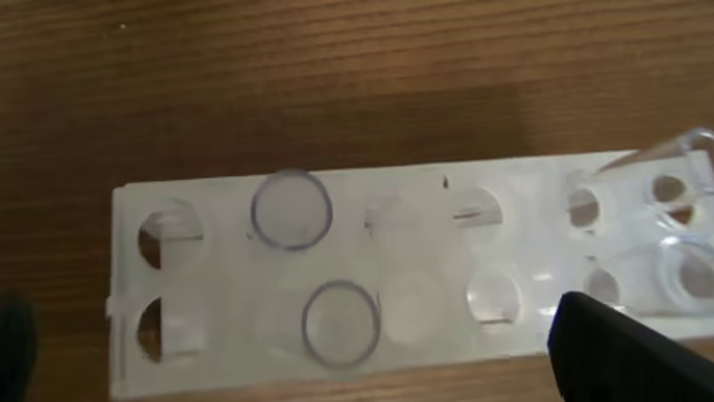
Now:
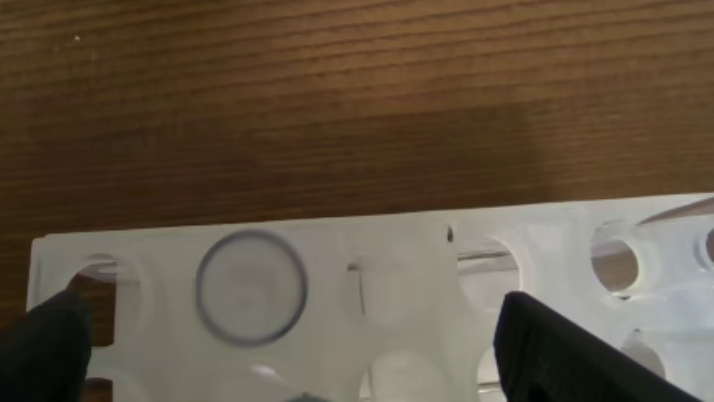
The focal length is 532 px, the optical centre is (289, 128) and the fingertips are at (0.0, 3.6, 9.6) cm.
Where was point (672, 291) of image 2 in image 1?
[622, 223]
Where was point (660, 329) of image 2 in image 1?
[611, 254]
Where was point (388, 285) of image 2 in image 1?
[396, 222]
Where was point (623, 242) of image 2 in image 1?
[588, 190]
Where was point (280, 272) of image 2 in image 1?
[313, 200]
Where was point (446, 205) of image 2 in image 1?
[444, 160]
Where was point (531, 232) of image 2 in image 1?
[512, 181]
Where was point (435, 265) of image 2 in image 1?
[434, 207]
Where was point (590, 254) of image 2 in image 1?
[561, 199]
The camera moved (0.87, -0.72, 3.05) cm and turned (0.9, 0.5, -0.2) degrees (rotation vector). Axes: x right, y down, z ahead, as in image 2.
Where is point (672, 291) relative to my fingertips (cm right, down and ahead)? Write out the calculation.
Match in image 1: (622, 223)
Lens distortion: small
With the camera's turn undone = (622, 223) rotated by (-0.9, -0.5, 0.2) degrees = (616, 232)
Shift in y = 232 - 291 = -59 px
Pixels from centre = 232 - 128 = 104 px
Depth = (focal length * move down - pixels from centre * move ahead) / shift = (532 * (-0.72) - 104 * 3.05) / (-59) = (-383.04 - 317.2) / (-59) = -700.24 / (-59) = 11.9 cm
Right of the camera = (x - centre x) * depth / focal length = (672 - 289) * 11.9 / 532 = 8.6 cm
Down from the camera = (y - centre y) * depth / focal length = (291 - 128) * 11.9 / 532 = 3.6 cm
Offset = (right, down, depth) - fingertips = (8.6, 3.6, 11.9) - (0.0, 3.6, 9.6) = (8.6, 0.0, 2.3) cm
Between the fingers? no
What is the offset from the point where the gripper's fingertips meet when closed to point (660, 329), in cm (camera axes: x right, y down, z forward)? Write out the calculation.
Match in image 1: (611, 254)
Lens distortion: small
With the camera's turn undone = (611, 254) rotated by (-0.9, -0.5, 0.2) degrees = (605, 263)
Shift in y = 263 - 329 = -66 px
Pixels from centre = 263 - 128 = 135 px
Depth = (focal length * move down - pixels from centre * move ahead) / shift = (532 * (-0.72) - 135 * 3.05) / (-66) = (-383.04 - 411.75) / (-66) = -794.79 / (-66) = 12.0 cm
Right of the camera = (x - centre x) * depth / focal length = (660 - 289) * 12.0 / 532 = 8.4 cm
Down from the camera = (y - centre y) * depth / focal length = (329 - 128) * 12.0 / 532 = 4.5 cm
Offset = (right, down, depth) - fingertips = (8.4, 4.5, 12.0) - (0.0, 3.6, 9.6) = (8.4, 0.9, 2.4) cm
Between the fingers? no
